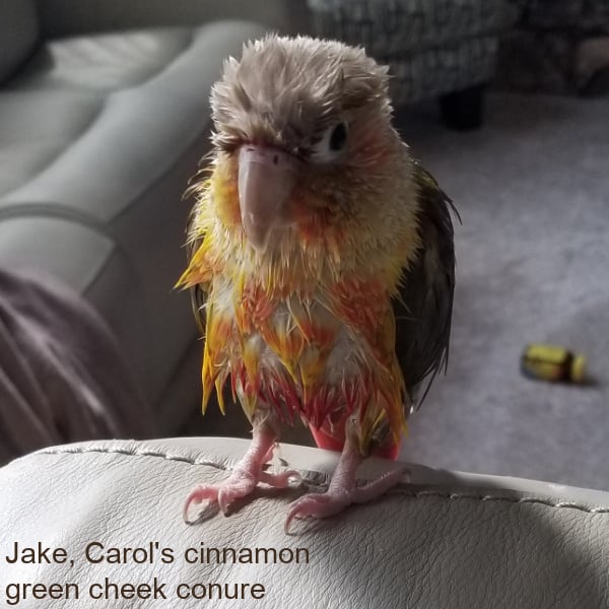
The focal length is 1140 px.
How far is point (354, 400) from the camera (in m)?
0.382
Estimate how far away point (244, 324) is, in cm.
37.0
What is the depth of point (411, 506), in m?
0.332
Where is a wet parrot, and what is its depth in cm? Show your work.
Position in the image: (316, 266)
Edge pixels: (303, 39), (328, 514)
Size in the image = √((328 − 303)² + (514 − 39)²) = 476 px
Physical size ≈ 15.0 cm
Distance from the camera = focal length × physical size / size in the image = 1140 × 15.0 / 476 = 35.9 cm
